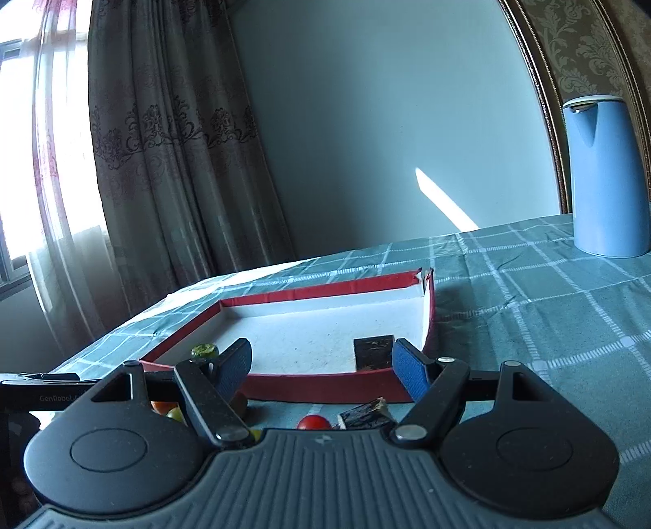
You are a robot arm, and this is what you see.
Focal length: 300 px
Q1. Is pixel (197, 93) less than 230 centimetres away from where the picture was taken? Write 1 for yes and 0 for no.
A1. 1

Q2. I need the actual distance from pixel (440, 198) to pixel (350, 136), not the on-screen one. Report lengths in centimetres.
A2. 43.1 centimetres

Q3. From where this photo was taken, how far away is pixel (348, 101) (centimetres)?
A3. It's 108.1 centimetres away.

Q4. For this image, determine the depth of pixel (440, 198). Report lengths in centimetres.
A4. I'd say 102.2 centimetres.

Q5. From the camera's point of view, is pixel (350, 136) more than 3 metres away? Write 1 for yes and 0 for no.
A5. 0

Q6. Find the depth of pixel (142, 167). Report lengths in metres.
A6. Around 0.905 metres.

